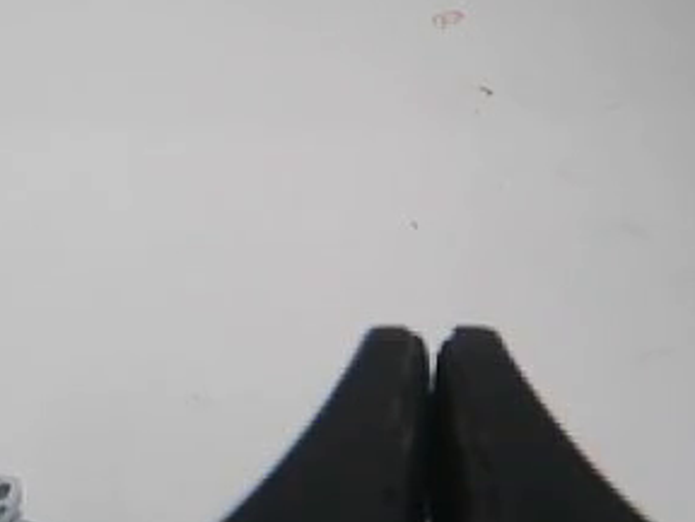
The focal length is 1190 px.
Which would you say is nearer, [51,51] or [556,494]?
[556,494]

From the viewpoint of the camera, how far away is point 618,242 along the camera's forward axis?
0.43 meters

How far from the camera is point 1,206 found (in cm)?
45.1

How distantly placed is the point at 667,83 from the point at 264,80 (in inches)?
6.95

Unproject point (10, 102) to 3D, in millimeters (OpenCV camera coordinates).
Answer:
(-142, -67, 508)

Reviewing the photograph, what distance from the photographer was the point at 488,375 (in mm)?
105

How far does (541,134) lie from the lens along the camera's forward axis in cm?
48.0

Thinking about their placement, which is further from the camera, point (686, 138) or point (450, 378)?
point (686, 138)

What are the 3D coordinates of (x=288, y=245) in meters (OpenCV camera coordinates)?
(-0.021, -0.006, 0.429)

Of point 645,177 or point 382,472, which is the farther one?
point 645,177

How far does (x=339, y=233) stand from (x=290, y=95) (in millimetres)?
99

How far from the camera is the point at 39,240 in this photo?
435 millimetres

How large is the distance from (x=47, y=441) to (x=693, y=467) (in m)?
0.19

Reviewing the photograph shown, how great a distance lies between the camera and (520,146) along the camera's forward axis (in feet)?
1.55

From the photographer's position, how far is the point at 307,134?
0.48m

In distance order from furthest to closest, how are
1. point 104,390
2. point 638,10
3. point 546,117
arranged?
point 638,10
point 546,117
point 104,390

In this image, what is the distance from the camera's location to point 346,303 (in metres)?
0.40

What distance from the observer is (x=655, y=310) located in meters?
0.40

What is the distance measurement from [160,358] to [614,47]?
267 millimetres

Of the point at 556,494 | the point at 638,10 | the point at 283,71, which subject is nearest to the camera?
the point at 556,494

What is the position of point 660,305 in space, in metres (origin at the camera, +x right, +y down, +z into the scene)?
(0.105, 0.015, 0.399)

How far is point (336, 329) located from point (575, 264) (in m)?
0.09
